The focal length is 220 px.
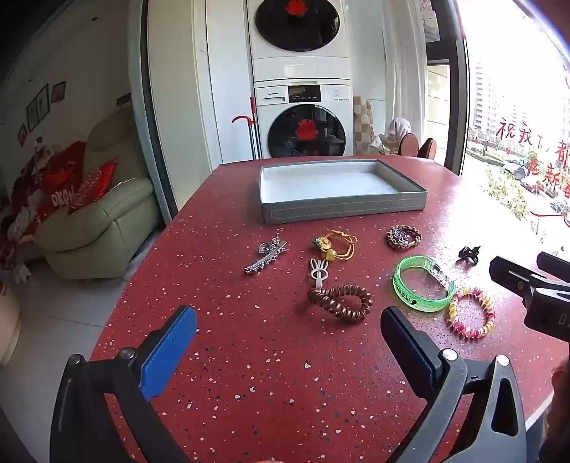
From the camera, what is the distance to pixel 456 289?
195 millimetres

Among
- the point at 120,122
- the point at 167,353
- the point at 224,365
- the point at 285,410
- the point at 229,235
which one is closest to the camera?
the point at 167,353

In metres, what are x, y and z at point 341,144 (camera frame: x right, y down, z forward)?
(0.352, -0.647, 1.301)

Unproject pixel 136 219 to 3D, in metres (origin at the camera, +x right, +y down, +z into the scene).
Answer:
(-0.794, -0.127, 0.958)

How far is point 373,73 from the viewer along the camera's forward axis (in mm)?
1119

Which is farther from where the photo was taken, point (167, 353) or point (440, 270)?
point (440, 270)

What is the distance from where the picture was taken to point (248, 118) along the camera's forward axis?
1.002 metres

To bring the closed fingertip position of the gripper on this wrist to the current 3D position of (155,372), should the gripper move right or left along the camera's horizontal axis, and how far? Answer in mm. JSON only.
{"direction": "left", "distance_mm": 51}

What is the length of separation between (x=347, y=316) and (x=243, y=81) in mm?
1401

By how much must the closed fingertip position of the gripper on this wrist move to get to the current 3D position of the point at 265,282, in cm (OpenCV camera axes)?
(-2.4, 0.8, 10.7)

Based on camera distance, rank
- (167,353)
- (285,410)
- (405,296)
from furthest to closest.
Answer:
(405,296)
(285,410)
(167,353)

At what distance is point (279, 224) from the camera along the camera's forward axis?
0.335m

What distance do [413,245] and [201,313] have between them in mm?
277

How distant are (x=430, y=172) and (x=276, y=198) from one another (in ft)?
1.567

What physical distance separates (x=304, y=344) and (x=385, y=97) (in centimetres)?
169.5

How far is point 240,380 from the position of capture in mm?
148

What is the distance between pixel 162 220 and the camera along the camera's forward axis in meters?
1.274

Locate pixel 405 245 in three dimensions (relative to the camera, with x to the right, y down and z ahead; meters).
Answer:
(0.154, 0.002, 0.258)

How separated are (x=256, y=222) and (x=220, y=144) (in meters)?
1.172

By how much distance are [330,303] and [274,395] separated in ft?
0.293

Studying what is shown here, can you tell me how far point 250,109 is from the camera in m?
1.159

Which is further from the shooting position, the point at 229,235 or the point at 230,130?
the point at 230,130

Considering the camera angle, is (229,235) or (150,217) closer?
(229,235)

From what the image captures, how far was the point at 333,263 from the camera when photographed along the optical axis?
25.4 centimetres

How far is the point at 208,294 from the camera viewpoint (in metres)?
0.229

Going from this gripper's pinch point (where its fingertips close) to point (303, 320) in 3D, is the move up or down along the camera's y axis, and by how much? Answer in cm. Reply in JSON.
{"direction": "down", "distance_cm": 3.6}

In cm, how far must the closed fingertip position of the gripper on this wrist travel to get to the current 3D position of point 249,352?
7.7
